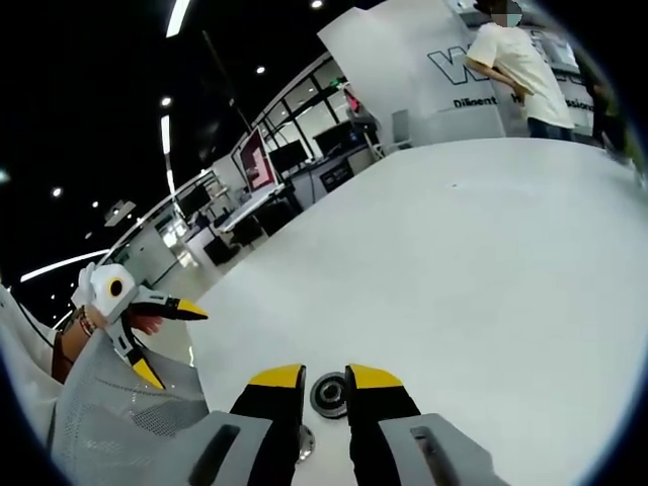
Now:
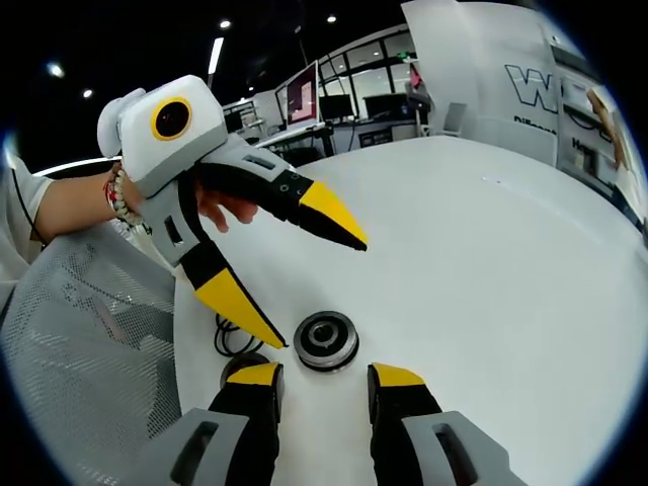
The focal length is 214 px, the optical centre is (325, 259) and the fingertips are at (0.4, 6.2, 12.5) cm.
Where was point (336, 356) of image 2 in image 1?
[343, 407]
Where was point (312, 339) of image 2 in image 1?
[323, 397]
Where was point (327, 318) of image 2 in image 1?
[332, 378]
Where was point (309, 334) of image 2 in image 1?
[320, 394]
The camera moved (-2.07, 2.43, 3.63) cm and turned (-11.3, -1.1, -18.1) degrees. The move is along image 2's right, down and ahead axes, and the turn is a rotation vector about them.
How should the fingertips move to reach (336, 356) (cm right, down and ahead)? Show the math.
Same point in image 1: (343, 407)
Lens distortion: too large to triangulate
Depth: about 12.1 cm
Right of the camera: about 0.7 cm
Down from the camera: about 5.9 cm
Offset = (right, down, depth) - fingertips = (0.7, 5.9, 12.1) - (0.4, 6.2, 12.5) = (0.3, -0.3, -0.4) cm
Between the fingers? yes
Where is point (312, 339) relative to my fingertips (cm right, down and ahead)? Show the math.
Same point in image 1: (323, 397)
Lens distortion: too large to triangulate
Depth: about 13.1 cm
Right of the camera: about -0.9 cm
Down from the camera: about 5.1 cm
Offset = (right, down, depth) - fingertips = (-0.9, 5.1, 13.1) - (0.4, 6.2, 12.5) = (-1.3, -1.1, 0.6) cm
Between the fingers? maybe
